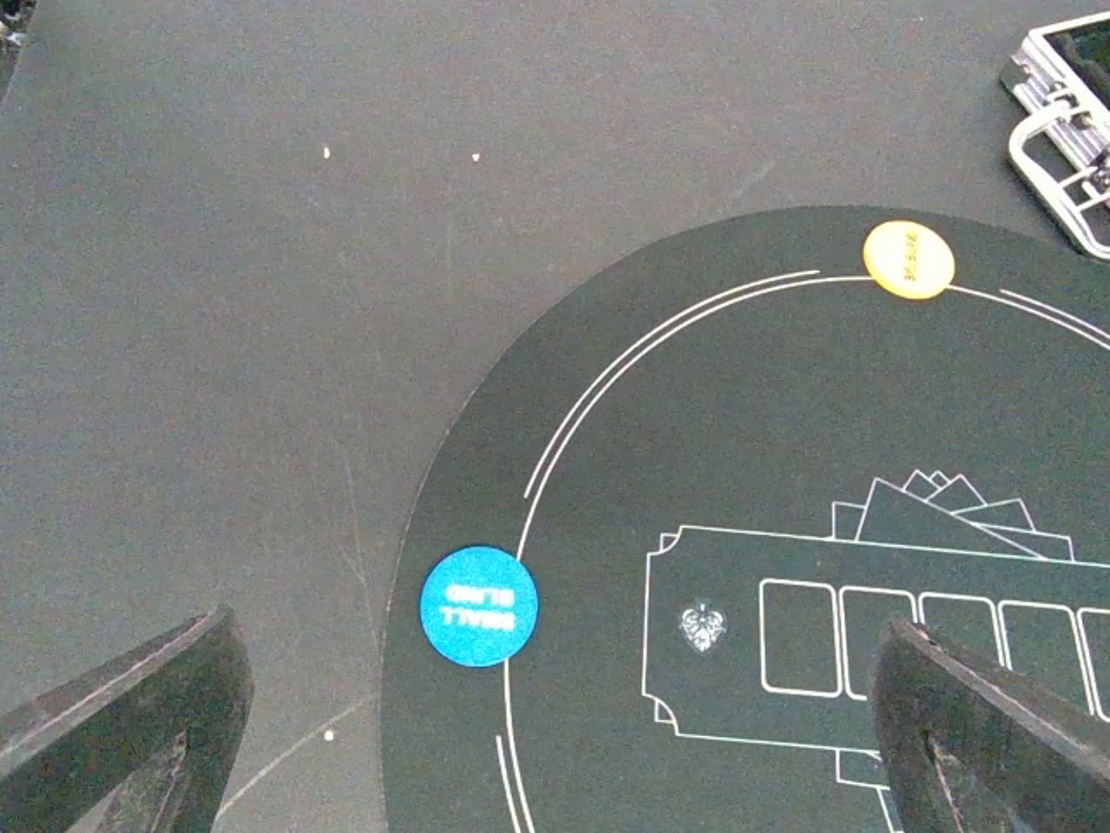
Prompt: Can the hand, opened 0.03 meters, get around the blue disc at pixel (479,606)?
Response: No.

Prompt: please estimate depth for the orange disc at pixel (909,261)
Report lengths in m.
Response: Approximately 0.369 meters.

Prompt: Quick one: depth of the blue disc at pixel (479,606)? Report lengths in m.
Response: Approximately 0.284 meters.

